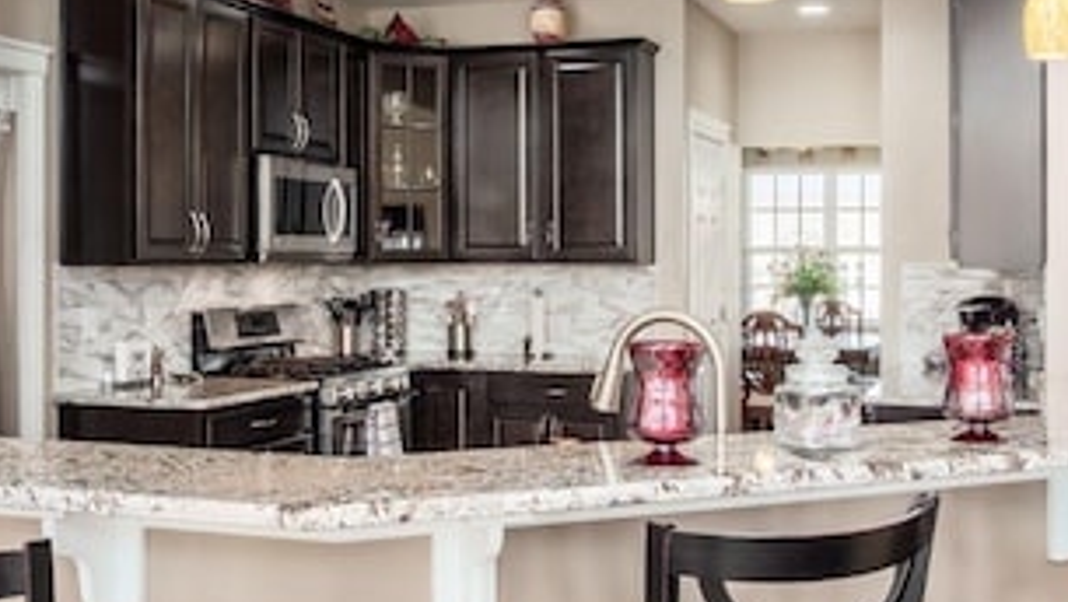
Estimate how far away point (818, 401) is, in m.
2.33
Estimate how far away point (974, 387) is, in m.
2.56
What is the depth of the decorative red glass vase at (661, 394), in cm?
219.3
